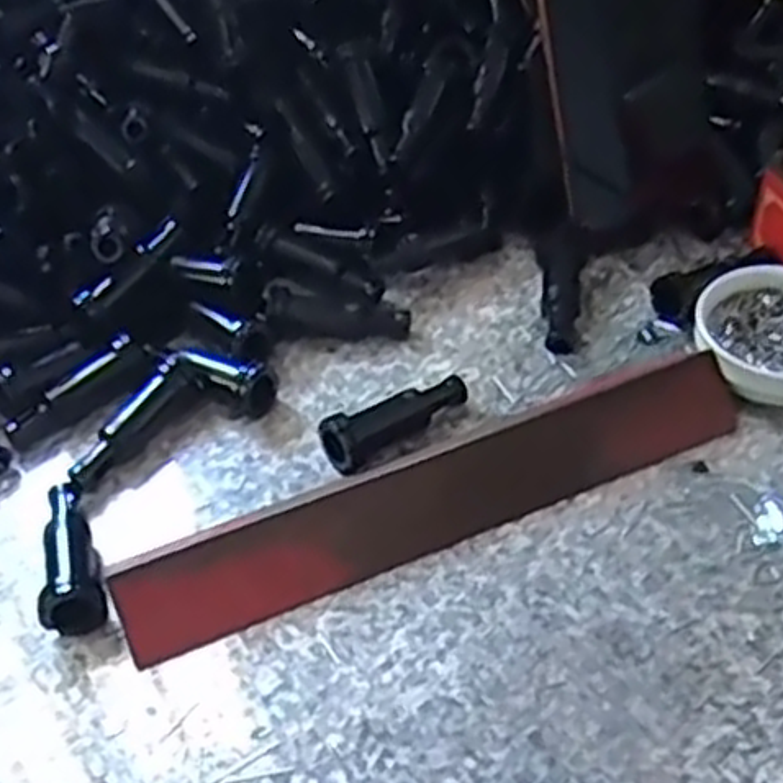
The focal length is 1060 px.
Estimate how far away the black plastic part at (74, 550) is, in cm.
40.7
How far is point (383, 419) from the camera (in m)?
0.44
